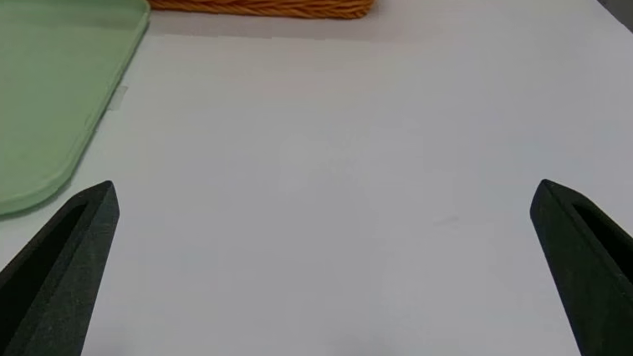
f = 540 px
Taking depth into account, what's the distance between the point at column 269, row 322 and the point at column 127, row 124 (cm)?
Answer:
About 16.6 centimeters.
Does the point at column 128, row 276 or the point at column 181, row 192 sit farther from the camera?
Answer:
The point at column 181, row 192.
Give me the range from the camera to the point at column 313, row 267. Give it in cm.
Answer:
About 24.0 centimeters.
depth check: the point at column 269, row 322 vs the point at column 608, row 130, which is farther
Answer:
The point at column 608, row 130.
